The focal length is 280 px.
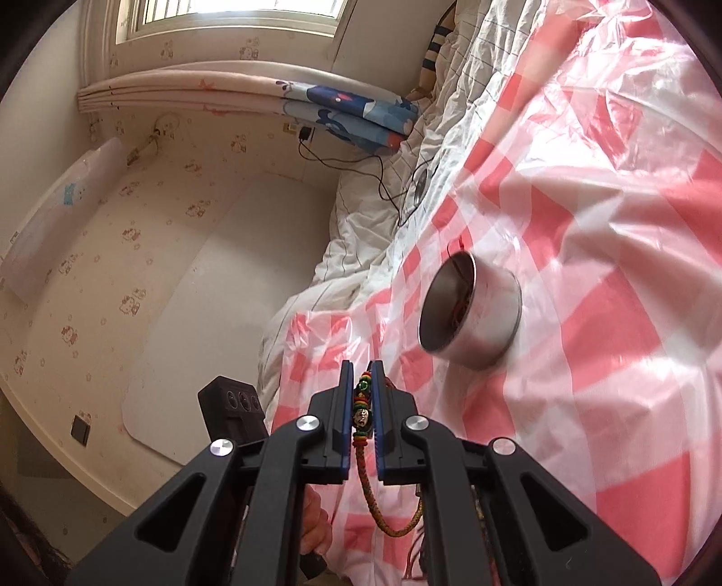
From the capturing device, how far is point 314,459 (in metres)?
0.066

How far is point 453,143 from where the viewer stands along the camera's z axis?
19.57 inches

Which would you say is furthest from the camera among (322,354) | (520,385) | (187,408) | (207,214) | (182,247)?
(207,214)

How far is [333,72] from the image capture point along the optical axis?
80.4 cm

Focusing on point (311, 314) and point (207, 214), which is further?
point (207, 214)

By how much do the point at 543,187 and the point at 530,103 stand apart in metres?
0.160

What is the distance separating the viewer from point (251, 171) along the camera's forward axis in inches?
50.21

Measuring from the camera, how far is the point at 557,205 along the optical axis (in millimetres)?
163

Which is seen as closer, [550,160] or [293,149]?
[550,160]

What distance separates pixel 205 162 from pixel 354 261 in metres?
1.155

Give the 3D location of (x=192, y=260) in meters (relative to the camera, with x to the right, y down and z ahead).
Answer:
(-0.676, -0.165, 0.949)

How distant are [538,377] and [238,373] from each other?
862 mm

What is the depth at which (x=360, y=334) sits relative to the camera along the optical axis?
546 mm

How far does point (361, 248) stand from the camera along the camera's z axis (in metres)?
0.840

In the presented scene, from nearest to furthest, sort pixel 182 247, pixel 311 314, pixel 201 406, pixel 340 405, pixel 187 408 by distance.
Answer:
1. pixel 340 405
2. pixel 201 406
3. pixel 311 314
4. pixel 187 408
5. pixel 182 247

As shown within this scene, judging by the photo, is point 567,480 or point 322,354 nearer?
point 567,480

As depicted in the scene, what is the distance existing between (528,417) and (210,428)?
24.6 cm

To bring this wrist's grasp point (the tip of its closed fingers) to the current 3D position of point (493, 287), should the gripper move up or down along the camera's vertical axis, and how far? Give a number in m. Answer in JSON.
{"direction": "up", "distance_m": 0.048}

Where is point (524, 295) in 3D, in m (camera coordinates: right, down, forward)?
(0.132, -0.006, 0.200)

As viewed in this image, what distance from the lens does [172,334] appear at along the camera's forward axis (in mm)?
795

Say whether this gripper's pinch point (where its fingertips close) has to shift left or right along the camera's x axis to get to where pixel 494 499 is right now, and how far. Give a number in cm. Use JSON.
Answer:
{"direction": "right", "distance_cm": 3.2}

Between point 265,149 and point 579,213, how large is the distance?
1419mm

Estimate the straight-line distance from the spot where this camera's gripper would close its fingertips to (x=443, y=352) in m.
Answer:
0.110

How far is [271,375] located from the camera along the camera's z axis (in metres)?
0.603

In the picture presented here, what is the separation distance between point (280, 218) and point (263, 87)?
59.7 centimetres

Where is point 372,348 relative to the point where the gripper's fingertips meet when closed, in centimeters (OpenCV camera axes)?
(1.7, 5.0, 38.3)

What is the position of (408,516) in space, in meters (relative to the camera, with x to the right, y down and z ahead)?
(0.042, 0.201, 0.200)
